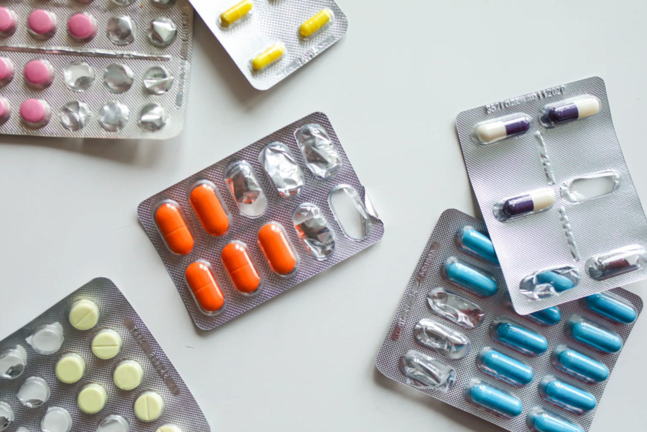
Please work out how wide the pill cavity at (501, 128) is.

0.8 cm.

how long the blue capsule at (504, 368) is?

2.1 cm.

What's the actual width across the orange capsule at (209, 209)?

0.9 cm.

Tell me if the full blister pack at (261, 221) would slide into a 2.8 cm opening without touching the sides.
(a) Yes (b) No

(b)

